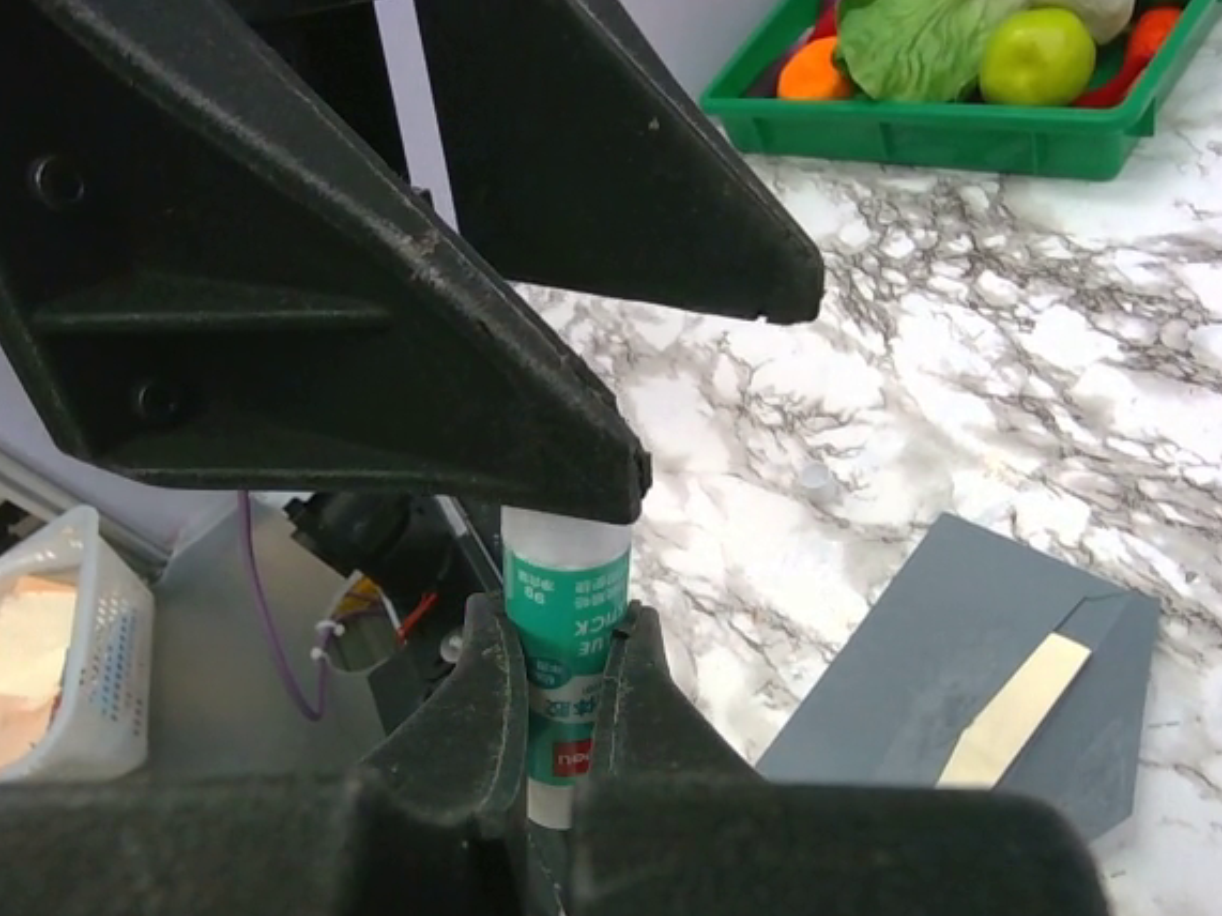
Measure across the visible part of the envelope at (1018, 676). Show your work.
Real size ≈ 14.9 cm
Edge pixels: (846, 645), (1144, 700)
Size in pixels = √((1144 - 846)² + (700 - 645)²) = 303 px
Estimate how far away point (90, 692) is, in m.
0.64
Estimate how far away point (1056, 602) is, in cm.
44.7
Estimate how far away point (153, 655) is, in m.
0.77
